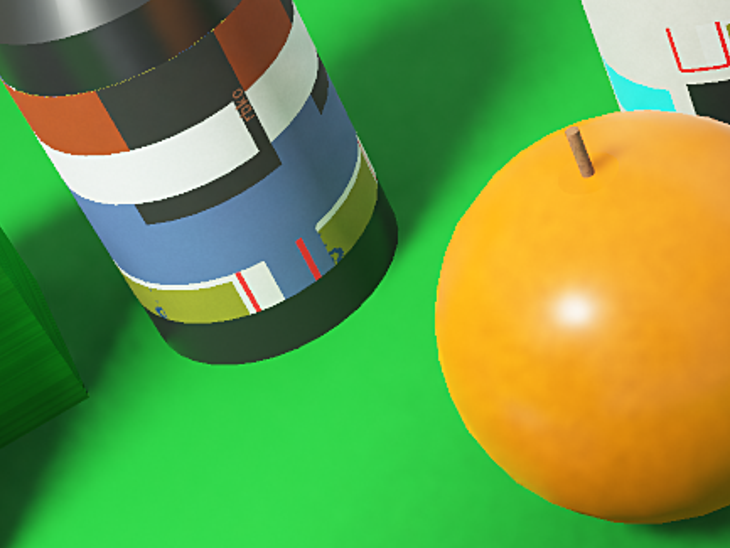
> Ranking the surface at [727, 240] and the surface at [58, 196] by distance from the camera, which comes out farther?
the surface at [58, 196]
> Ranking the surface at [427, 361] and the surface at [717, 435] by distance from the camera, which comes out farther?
the surface at [427, 361]
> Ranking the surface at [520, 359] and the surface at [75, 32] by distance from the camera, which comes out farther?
the surface at [75, 32]
